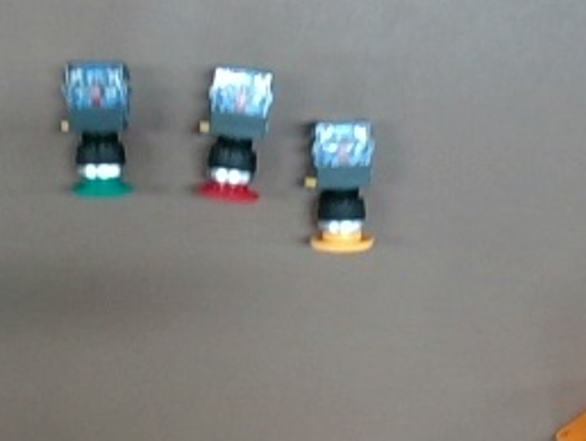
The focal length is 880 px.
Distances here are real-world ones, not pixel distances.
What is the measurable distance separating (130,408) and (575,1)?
1.247ft

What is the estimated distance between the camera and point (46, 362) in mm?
567

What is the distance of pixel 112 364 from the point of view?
57.0cm

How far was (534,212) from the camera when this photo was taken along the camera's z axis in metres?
0.565

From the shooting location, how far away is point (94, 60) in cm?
52.9

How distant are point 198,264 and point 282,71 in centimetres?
13.2

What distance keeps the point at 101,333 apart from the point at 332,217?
0.170 m

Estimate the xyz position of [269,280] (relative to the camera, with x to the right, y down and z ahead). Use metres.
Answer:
(-0.016, 0.039, 0.565)

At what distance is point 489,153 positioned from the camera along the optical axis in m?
0.555

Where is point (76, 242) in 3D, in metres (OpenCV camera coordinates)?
(-0.137, 0.014, 0.552)

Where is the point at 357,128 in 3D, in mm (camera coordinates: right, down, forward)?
(38, -54, 523)

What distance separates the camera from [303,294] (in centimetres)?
56.8

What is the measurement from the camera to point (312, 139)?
1.729 feet

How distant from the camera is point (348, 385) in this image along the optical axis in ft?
1.913

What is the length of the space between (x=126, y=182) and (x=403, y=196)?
6.79 inches

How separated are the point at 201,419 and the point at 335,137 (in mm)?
209

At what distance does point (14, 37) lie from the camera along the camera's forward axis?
1.716ft
